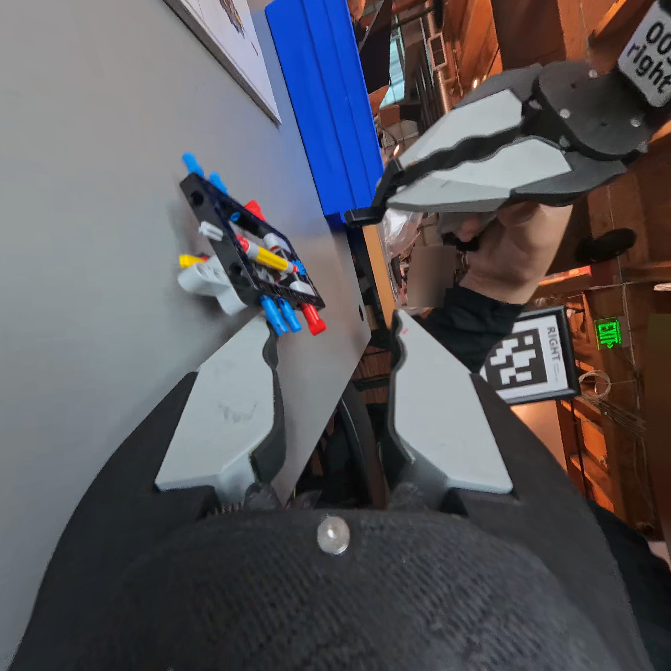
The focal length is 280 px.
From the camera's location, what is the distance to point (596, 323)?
3392 mm

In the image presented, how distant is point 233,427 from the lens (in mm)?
73

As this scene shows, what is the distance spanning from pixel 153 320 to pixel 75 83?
8.1 centimetres

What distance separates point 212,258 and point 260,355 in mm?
41

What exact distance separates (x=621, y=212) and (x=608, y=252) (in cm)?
52.6

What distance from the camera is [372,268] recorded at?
62.5cm

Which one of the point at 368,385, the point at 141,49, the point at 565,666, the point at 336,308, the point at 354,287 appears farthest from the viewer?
the point at 368,385

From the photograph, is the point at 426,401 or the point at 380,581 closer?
the point at 380,581

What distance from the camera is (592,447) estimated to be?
4.516 meters

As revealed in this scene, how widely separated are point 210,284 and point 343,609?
0.093 m

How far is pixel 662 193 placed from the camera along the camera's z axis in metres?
2.864

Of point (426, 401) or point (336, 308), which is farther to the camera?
point (336, 308)

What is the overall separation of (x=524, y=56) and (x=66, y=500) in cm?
519.8

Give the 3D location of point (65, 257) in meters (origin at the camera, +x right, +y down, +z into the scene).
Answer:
(-0.076, -0.022, 0.079)

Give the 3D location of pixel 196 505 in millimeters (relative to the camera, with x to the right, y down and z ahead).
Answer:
(-28, 35, 57)

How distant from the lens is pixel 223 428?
0.073 m

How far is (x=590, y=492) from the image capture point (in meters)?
4.549

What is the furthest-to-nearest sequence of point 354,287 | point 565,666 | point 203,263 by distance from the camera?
point 354,287 > point 203,263 > point 565,666

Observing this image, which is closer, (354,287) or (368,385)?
(354,287)

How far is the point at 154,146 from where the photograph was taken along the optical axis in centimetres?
12.2

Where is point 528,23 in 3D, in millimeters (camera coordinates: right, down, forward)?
(2216, -3589, 3288)

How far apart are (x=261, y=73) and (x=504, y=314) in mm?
339

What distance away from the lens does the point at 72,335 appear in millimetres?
77
